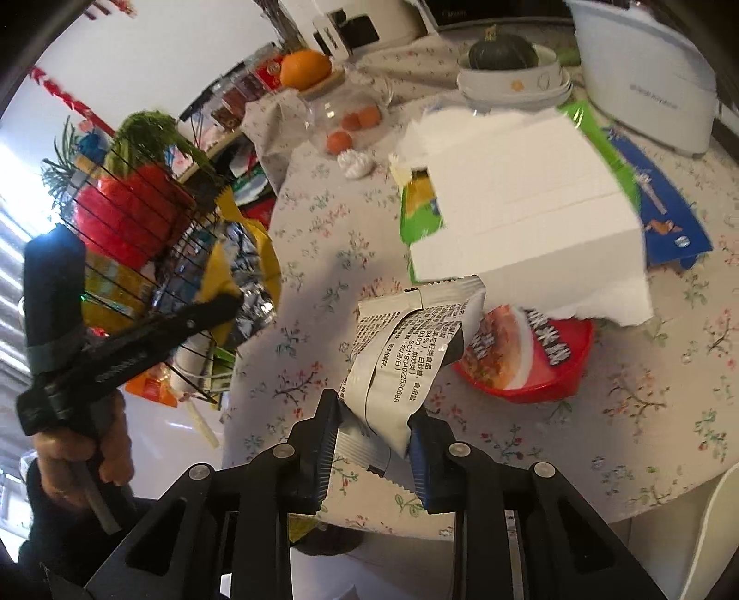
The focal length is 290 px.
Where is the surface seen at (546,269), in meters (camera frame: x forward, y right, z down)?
(0.140, 0.100, -0.031)

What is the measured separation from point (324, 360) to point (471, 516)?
20.6 cm

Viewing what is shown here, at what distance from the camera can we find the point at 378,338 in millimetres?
127

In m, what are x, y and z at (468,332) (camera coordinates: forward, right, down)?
(0.120, 0.042, 0.004)

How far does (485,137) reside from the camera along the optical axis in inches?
6.44

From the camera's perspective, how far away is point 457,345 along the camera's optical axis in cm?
11.6

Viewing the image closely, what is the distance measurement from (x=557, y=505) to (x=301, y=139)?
718 mm

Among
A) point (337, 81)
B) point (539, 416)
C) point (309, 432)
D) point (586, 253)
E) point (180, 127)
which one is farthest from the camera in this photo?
point (180, 127)

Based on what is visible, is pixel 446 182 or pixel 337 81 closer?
pixel 446 182

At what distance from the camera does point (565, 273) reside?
0.135 metres

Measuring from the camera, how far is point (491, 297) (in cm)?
16.5

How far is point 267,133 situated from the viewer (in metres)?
0.529

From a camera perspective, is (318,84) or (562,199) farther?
(318,84)

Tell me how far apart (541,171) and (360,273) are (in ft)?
0.602

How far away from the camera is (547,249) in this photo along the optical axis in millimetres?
135

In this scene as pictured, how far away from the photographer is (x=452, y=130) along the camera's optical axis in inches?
7.20

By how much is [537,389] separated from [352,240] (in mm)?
232

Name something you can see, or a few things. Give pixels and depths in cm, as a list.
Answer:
- red noodle bowl (531, 364): 14.3 cm
- torn white carton (522, 198): 14.5 cm
